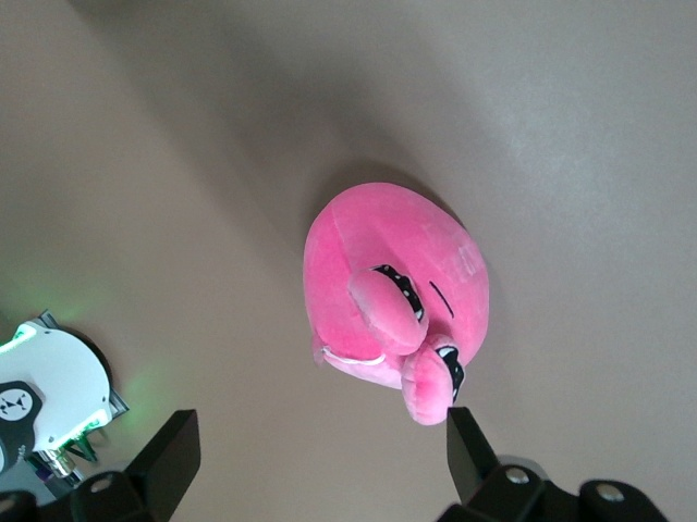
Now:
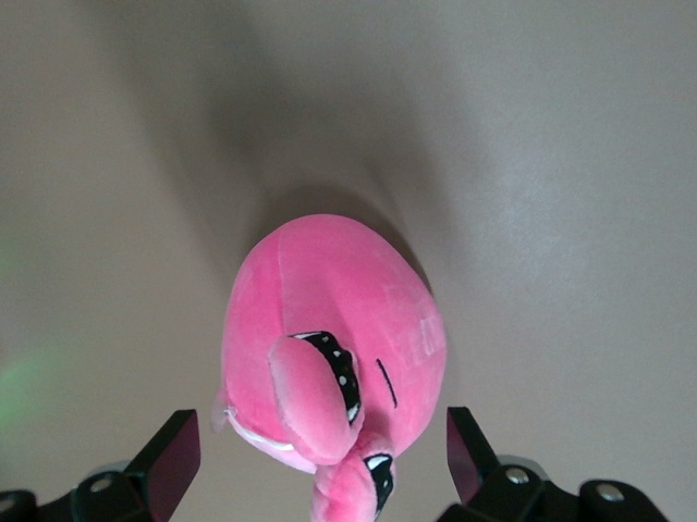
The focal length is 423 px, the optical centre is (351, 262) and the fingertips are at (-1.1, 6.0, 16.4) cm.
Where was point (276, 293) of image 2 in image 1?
[340, 249]
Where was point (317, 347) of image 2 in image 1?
[382, 272]
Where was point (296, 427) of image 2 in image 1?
[381, 326]
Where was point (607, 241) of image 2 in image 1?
[606, 150]
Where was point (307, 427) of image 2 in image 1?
[388, 324]
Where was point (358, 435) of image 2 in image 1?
[427, 333]
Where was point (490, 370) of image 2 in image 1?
[530, 284]
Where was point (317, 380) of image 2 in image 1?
[387, 291]
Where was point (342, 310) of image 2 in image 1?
[394, 249]
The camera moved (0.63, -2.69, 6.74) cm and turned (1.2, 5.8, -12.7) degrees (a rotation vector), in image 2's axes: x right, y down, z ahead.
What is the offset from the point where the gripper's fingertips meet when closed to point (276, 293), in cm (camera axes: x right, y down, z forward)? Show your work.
Match in image 1: (340, 249)
Lens distortion: small
Without the rotation = (340, 249) rotated by (-1.2, -5.8, 12.7) degrees = (299, 251)
Shift in y = 251 - 293 = -42 px
Pixels from centre = 251 - 262 = -11 px
Depth = (focal length · move down - pixels from centre · move ahead) / shift = (423 · (-2.69) - (-11) · 6.74) / (-42) = (-1137.87 - (-74.14)) / (-42) = -1063.73 / (-42) = 25.3 cm
Right of the camera = (x - centre x) · depth / focal length = (276 - 351) · 25.3 / 423 = -4.5 cm
Down from the camera = (y - centre y) · depth / focal length = (293 - 262) · 25.3 / 423 = 1.9 cm
Offset = (right, down, depth) - fingertips = (-4.5, 1.9, 25.3) - (-1.1, 6.0, 16.4) = (-3.4, -4.1, 8.9) cm
Between the fingers? no
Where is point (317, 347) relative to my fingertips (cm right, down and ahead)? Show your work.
Match in image 1: (382, 272)
Lens distortion: small
Without the rotation = (382, 272) rotated by (-1.2, -5.8, 12.7) degrees = (336, 283)
Shift in y = 283 - 347 = -64 px
Pixels from centre = 283 - 262 = 21 px
Depth = (focal length · move down - pixels from centre · move ahead) / shift = (423 · (-2.69) - 21 · 6.74) / (-64) = (-1137.87 - 141.54) / (-64) = -1279.41 / (-64) = 20.0 cm
Right of the camera = (x - centre x) · depth / focal length = (317 - 351) · 20.0 / 423 = -1.6 cm
Down from the camera = (y - centre y) · depth / focal length = (347 - 262) · 20.0 / 423 = 4.0 cm
Offset = (right, down, depth) - fingertips = (-1.6, 4.0, 20.0) - (-1.1, 6.0, 16.4) = (-0.5, -2.0, 3.6) cm
Between the fingers? no
